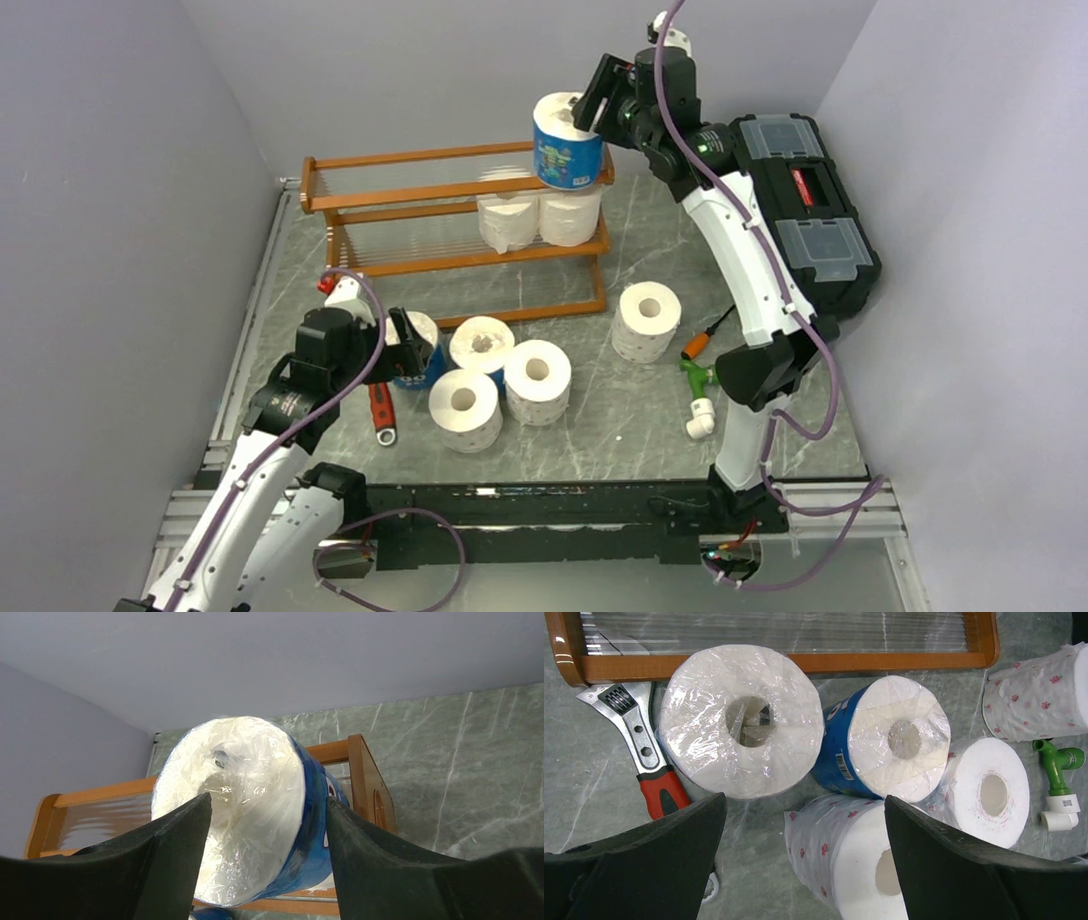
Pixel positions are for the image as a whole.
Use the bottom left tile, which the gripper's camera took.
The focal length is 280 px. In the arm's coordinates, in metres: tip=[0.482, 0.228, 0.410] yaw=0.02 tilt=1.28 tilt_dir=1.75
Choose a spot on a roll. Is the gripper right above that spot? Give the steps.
Roll: at (256, 799)
Spot straight below the gripper: (266, 799)
Gap right in the image ≈ -0.004 m
Gap up in the image ≈ 0.000 m
Image right, in the arm's axes = (cos(yaw), sin(yaw)) = (cos(0.02), sin(0.02)) = (1.000, 0.020)
Image up, in the arm's axes = (-sin(yaw), cos(yaw)) = (-0.020, 1.000)
Move = gap right × image right + gap up × image up = -0.004 × (1.000, 0.020) + 0.000 × (-0.020, 1.000) = (-0.004, 0.000) m
Goal = tip + move = (0.482, 0.228) + (-0.004, 0.000) = (0.478, 0.228) m
Length of the move = √((-0.004)² + 0.000²) = 0.004 m
Lined up (within 0.02 m)? 0.004 < 0.02, so yes
